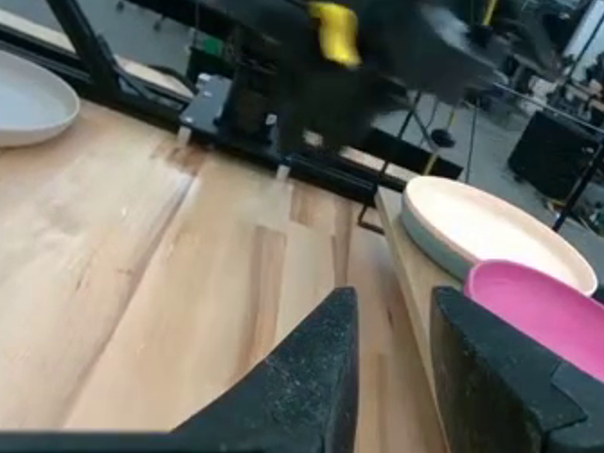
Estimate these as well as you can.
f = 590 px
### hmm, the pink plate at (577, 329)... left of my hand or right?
right

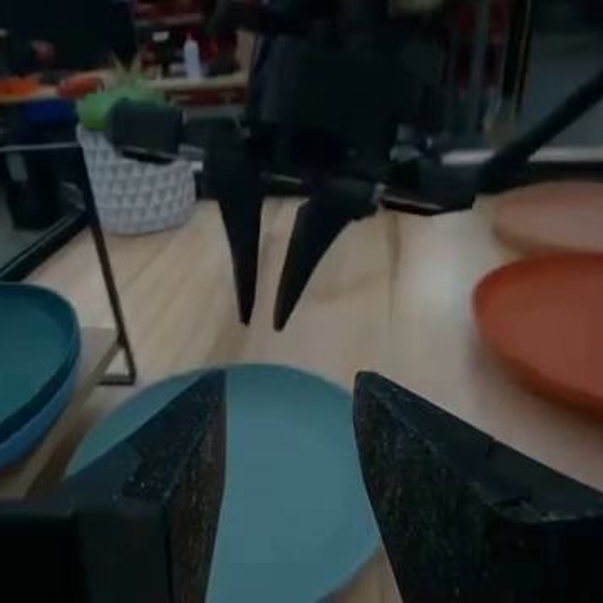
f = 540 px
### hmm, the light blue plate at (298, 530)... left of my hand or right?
right

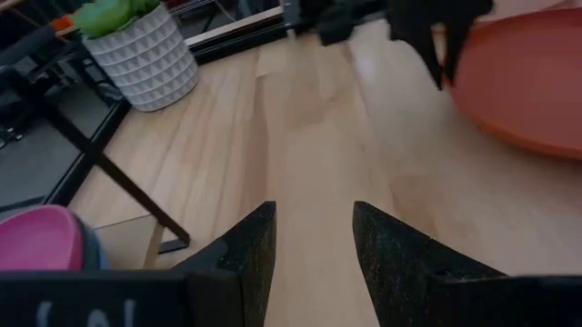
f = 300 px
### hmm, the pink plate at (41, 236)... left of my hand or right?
left

